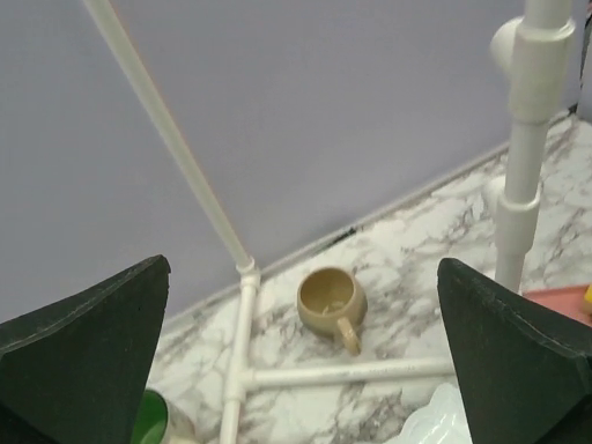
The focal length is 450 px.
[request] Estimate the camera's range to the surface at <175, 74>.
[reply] The camera sees the surface at <175, 74> at a depth of 55.7 centimetres.
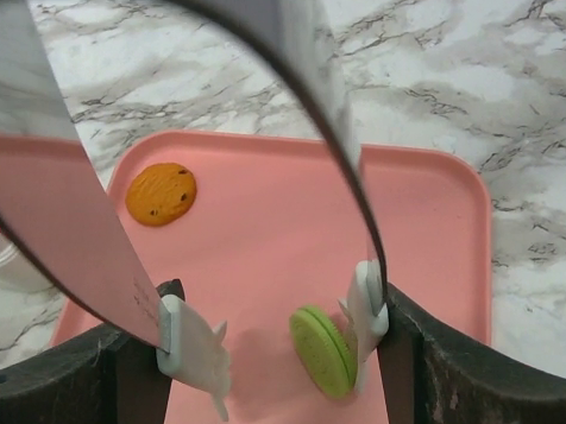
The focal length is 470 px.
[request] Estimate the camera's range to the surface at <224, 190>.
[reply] The camera sees the surface at <224, 190> at a depth of 28.6 centimetres.
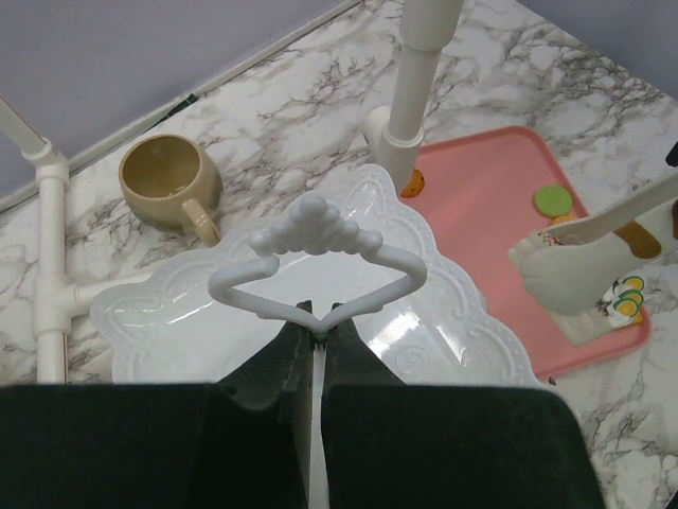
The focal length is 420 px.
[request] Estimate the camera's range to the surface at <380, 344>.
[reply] The camera sees the surface at <380, 344> at a depth of 17.9 centimetres.
